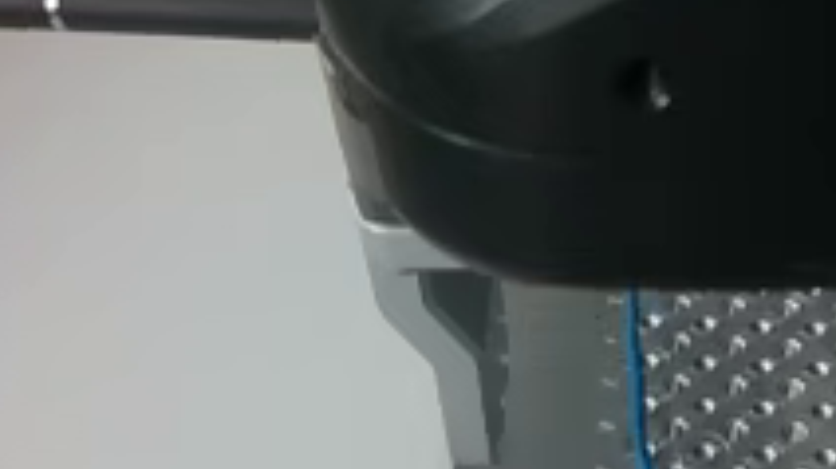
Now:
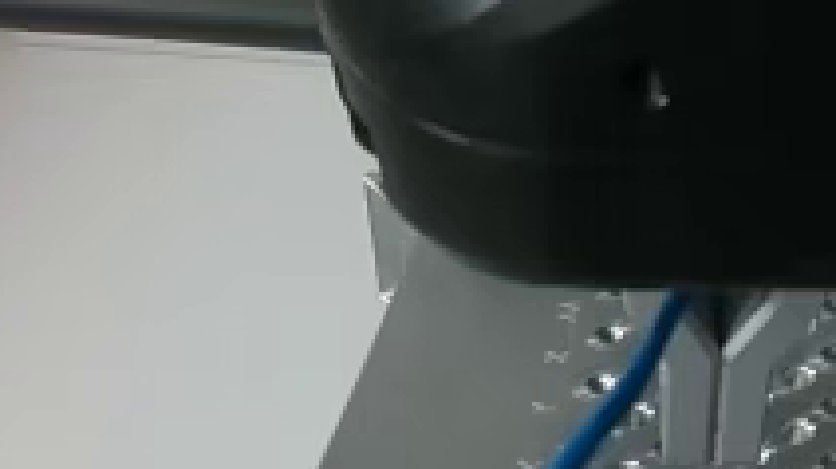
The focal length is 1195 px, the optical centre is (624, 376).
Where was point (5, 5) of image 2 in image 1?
[90, 15]
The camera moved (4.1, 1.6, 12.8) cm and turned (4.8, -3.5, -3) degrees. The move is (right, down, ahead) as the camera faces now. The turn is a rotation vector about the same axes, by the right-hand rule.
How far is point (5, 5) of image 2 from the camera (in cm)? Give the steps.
Match in image 1: (90, 15)
Lens distortion: small
Corrected for the turn = (90, 15) rotated by (-4.8, 3.5, 3) degrees = (202, 105)
Disparity in x = 202 - 5 = 197 px
Pixels from centre = 202 - 624 = -422 px
Depth = (focal length * move right - pixels from centre * move ahead) / disparity = (1195 * 4.1 - (-422) * 12.8) / 197 = (4899.5 - (-5401.6)) / 197 = 10301.1 / 197 = 52.3 cm
